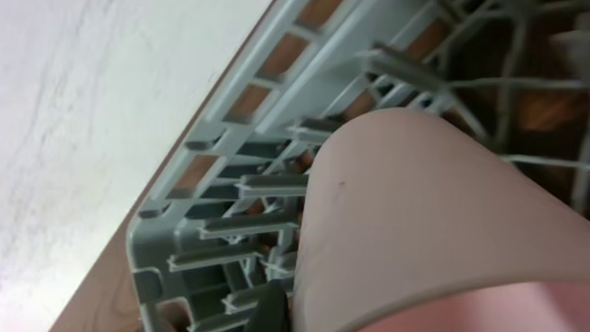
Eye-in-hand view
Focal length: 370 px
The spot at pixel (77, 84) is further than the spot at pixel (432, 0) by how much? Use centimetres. 12.1cm
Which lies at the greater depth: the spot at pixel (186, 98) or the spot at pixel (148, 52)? the spot at pixel (186, 98)
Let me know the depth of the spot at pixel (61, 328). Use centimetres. 82.2cm
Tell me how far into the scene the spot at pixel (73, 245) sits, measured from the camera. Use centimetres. 58.6cm
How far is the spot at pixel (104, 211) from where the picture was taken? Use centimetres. 53.7cm
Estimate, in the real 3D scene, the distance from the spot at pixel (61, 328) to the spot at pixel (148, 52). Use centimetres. 79.3cm
